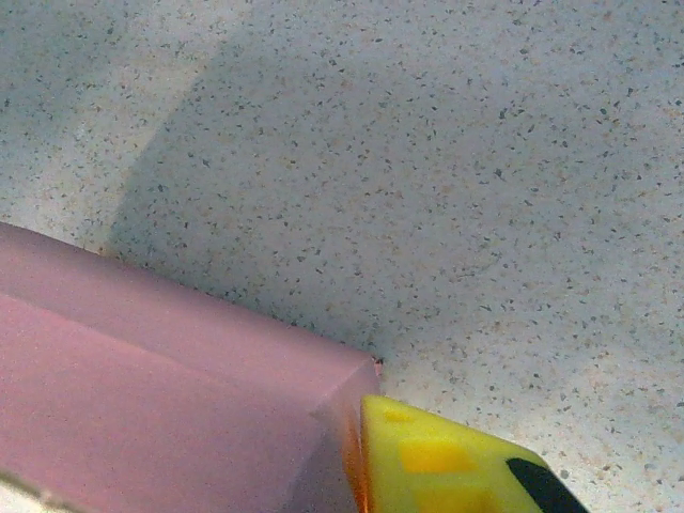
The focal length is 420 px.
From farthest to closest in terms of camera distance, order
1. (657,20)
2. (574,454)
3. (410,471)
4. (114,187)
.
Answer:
(114,187) → (657,20) → (574,454) → (410,471)

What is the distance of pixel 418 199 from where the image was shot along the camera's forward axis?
0.22m

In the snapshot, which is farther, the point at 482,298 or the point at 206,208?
the point at 206,208

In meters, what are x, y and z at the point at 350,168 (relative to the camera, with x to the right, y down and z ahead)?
(0.003, -0.050, 0.226)

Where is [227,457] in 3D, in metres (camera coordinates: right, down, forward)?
(-0.019, 0.031, 0.066)

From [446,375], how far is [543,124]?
0.443ft

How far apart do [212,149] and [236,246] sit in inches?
2.40

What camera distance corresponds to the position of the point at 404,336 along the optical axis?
20.8 cm

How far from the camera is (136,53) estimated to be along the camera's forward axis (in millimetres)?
264

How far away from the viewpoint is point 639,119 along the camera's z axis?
0.20 meters

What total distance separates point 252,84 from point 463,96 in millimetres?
120

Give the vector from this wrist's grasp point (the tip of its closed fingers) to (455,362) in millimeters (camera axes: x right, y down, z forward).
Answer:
(53, 15, 109)

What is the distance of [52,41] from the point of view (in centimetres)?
27.8

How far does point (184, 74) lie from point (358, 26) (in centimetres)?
10.9

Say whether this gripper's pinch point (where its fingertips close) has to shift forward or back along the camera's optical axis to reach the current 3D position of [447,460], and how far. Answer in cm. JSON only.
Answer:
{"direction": "back", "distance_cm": 2.2}

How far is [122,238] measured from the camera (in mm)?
246

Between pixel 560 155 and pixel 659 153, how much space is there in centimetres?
4.4

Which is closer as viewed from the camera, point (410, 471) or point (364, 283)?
point (410, 471)

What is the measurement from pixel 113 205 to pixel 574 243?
0.838 feet

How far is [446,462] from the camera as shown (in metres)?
0.07

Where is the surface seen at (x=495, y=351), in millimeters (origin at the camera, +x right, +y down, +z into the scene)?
(72, 43, 199)

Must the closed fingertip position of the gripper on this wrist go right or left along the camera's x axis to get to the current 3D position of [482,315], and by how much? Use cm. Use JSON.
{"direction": "right", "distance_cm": 6.6}

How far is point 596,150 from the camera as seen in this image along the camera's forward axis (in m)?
0.20

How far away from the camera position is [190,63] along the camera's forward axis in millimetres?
255

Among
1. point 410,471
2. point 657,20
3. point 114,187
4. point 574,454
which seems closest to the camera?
point 410,471

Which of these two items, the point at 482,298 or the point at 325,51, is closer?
the point at 482,298

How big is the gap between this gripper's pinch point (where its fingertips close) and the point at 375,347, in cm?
11.8
